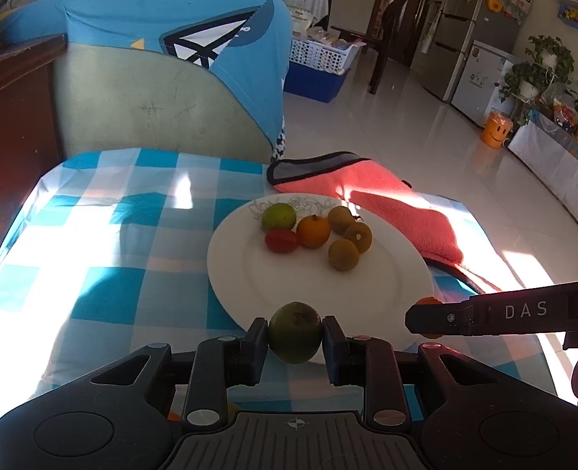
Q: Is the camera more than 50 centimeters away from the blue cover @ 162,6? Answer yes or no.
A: no
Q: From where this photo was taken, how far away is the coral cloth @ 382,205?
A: I'd estimate 35.4 centimeters.
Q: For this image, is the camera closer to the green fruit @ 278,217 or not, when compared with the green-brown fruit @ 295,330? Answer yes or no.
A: no
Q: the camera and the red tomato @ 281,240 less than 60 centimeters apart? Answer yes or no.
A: yes
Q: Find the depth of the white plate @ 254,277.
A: About 25.9 centimeters from the camera.
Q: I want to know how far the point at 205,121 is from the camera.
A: That's 38.0 centimeters.
